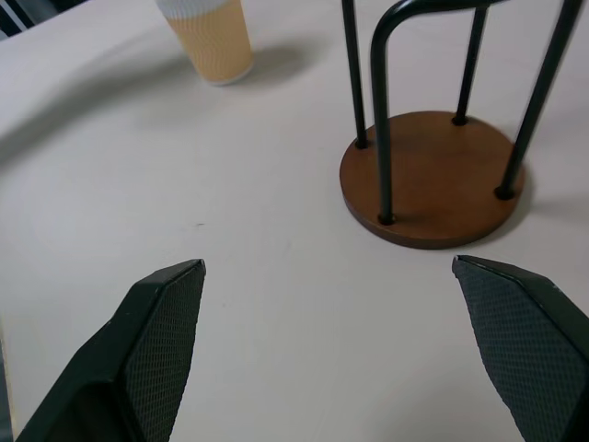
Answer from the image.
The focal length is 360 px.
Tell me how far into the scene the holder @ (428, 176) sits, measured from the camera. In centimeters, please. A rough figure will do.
21 centimeters

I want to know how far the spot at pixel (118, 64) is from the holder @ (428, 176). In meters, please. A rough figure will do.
0.37 meters

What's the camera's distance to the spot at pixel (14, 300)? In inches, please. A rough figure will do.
9 inches

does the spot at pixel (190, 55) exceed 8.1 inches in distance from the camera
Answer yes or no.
Yes

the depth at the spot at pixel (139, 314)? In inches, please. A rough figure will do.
3 inches

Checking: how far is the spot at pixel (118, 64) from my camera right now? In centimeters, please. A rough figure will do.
41 centimeters

